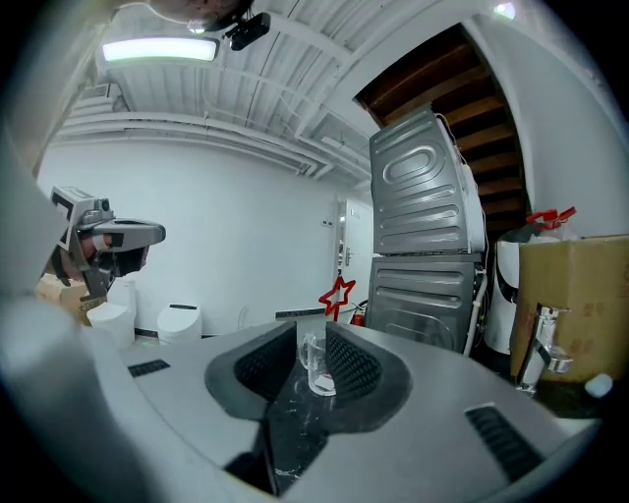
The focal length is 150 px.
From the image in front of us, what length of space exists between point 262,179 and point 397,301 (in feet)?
7.03

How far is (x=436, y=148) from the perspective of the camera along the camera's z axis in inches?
19.76

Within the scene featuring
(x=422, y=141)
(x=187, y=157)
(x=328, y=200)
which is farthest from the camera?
(x=328, y=200)

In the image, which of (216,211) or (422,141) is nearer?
(422,141)

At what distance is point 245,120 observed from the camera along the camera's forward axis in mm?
1463

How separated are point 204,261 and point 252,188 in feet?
3.76

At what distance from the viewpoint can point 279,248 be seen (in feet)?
6.76

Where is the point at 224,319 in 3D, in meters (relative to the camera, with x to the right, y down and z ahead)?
(-1.137, 0.897, 1.628)

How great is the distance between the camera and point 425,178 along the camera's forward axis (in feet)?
1.86

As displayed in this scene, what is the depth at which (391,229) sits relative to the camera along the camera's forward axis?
0.72 metres

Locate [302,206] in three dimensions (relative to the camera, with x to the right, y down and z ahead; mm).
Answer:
(-178, -666, 2246)

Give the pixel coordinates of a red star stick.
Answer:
(338, 292)

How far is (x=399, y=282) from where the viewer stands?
0.66 meters

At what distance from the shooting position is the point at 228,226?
5.670 ft

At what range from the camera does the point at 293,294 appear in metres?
2.13

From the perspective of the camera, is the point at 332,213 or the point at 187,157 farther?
the point at 332,213

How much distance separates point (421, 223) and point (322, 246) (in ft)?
6.08

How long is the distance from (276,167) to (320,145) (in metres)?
0.76
